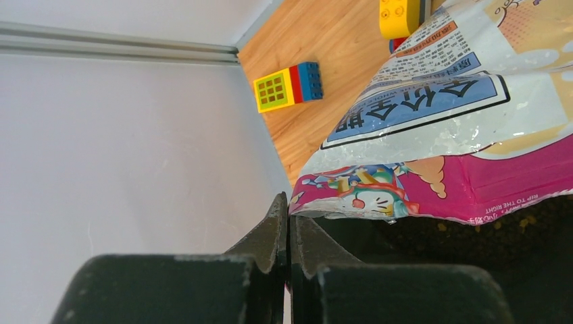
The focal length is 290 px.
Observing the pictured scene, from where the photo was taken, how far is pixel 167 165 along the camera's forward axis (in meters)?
0.50

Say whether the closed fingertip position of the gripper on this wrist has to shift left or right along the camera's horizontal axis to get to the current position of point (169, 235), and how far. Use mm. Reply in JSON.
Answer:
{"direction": "left", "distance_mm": 194}

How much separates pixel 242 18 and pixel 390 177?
55.3 centimetres

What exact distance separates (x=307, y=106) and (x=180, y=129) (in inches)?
9.41

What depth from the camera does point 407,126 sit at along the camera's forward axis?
12.7 cm

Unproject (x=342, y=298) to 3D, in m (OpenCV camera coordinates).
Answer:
(0.006, 0.015, 0.032)

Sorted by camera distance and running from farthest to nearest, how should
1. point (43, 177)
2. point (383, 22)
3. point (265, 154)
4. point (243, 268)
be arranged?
point (265, 154), point (43, 177), point (383, 22), point (243, 268)

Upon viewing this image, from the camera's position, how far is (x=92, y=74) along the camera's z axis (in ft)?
1.55

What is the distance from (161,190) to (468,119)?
18.45 inches

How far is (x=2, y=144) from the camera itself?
1.224 ft

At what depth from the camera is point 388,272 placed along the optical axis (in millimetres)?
34

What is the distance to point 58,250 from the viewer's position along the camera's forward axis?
1.229 ft

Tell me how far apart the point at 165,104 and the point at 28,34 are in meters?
0.20

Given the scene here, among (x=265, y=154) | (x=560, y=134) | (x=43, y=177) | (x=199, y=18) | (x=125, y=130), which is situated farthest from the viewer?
(x=265, y=154)

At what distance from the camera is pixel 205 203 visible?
524mm

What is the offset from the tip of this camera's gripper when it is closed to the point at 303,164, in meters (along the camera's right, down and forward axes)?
(0.024, -0.018, 0.426)

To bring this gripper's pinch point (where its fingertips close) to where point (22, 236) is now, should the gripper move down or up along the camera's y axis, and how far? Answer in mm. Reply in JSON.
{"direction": "down", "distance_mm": 72}

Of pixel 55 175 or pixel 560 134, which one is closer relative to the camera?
pixel 560 134

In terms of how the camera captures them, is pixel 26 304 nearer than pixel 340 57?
Yes

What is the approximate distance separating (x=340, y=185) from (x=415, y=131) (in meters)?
0.04

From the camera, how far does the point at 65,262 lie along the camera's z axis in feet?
1.23

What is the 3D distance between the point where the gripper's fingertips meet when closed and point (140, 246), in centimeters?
38.0

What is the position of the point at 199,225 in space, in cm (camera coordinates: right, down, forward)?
(-15.9, 10.5, 50.3)

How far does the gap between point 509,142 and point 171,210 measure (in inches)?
18.67

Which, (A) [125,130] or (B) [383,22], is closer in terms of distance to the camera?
(B) [383,22]

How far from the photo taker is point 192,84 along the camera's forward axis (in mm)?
586

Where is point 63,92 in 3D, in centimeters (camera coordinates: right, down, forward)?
(-34.4, -11.0, 43.6)
